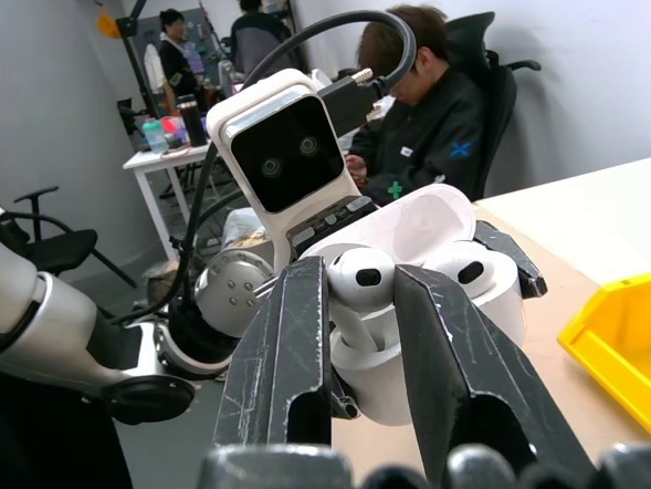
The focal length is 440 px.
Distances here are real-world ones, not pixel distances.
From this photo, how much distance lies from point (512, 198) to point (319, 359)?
0.736m

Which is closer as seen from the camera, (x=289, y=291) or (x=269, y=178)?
(x=289, y=291)

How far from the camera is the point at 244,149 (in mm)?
167

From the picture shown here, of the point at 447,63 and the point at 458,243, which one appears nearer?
the point at 458,243

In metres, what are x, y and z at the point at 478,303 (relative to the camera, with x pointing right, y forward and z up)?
(0.040, 0.114, -0.015)

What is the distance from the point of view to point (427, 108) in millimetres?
1155

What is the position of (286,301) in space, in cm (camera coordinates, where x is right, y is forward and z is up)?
(-0.7, 7.5, -1.0)

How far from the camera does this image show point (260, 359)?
2.55 inches

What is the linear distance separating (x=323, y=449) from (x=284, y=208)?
0.147 meters

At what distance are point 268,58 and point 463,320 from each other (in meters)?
0.197

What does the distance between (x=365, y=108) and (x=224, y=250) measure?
0.405ft

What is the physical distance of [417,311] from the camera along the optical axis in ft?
0.262

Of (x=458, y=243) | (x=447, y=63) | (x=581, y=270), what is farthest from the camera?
(x=447, y=63)

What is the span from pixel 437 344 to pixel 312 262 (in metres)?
0.031

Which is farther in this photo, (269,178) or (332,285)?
(269,178)

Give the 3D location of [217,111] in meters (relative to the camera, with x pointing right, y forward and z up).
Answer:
(-0.042, 0.171, 0.052)

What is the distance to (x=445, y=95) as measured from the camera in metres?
1.119

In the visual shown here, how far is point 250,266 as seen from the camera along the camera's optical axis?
0.258 metres

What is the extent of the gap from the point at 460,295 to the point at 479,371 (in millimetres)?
16

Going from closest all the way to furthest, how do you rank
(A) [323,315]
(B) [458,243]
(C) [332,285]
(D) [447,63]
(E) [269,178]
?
(A) [323,315], (C) [332,285], (B) [458,243], (E) [269,178], (D) [447,63]

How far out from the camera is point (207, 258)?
0.909 ft

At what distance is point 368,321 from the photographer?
0.368 feet

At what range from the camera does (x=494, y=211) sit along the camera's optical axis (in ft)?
2.279
